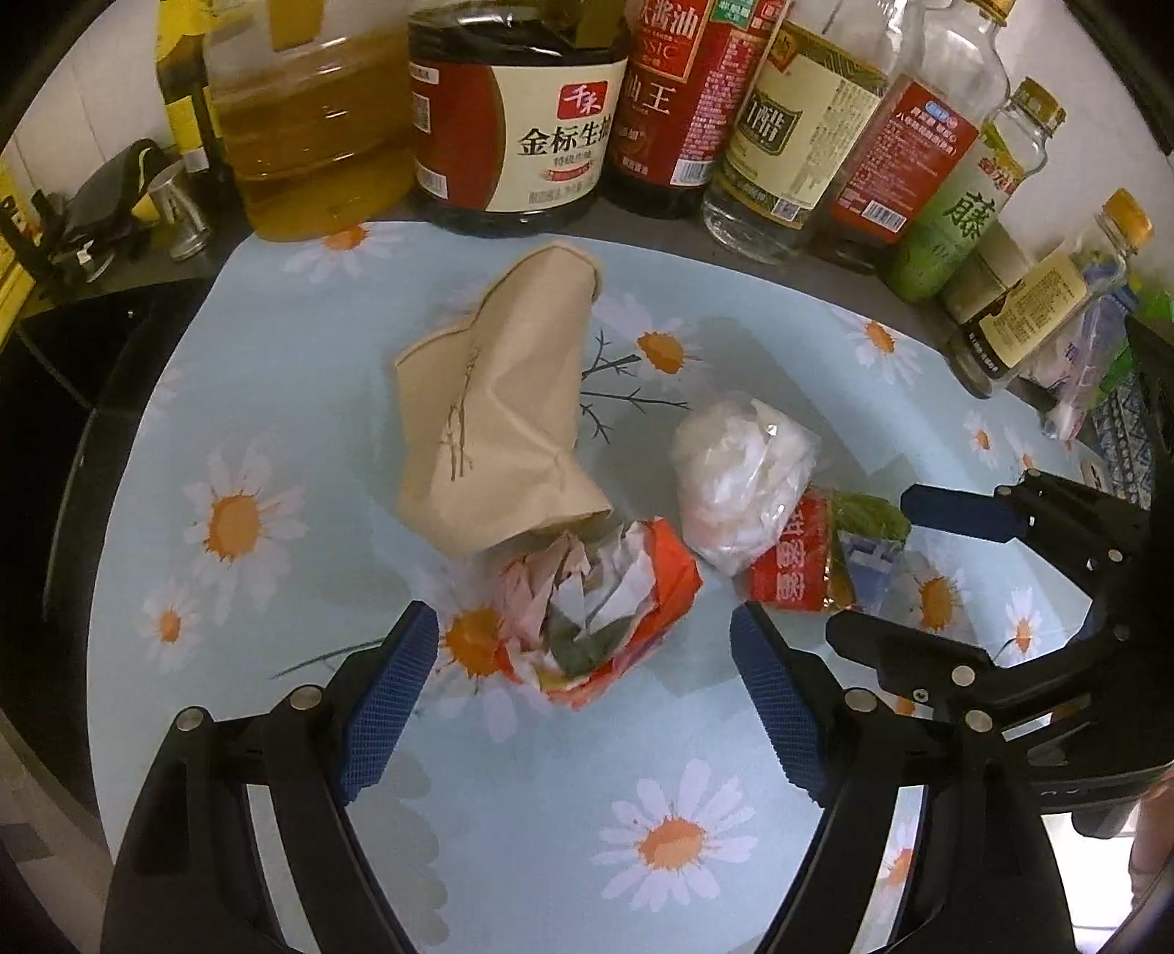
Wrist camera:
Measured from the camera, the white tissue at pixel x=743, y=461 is 5 in away.
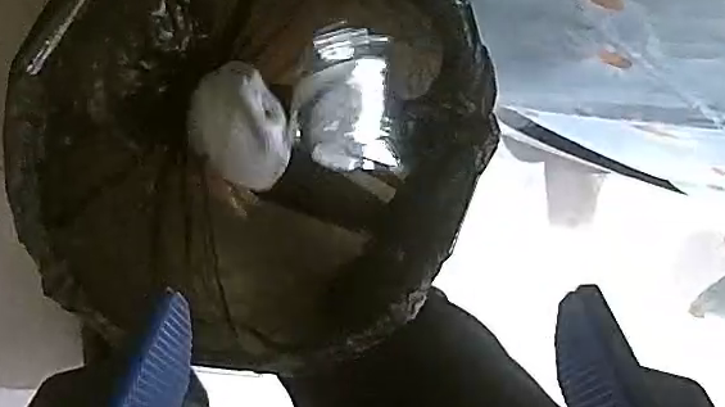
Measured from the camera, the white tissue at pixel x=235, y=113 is 18 in away.
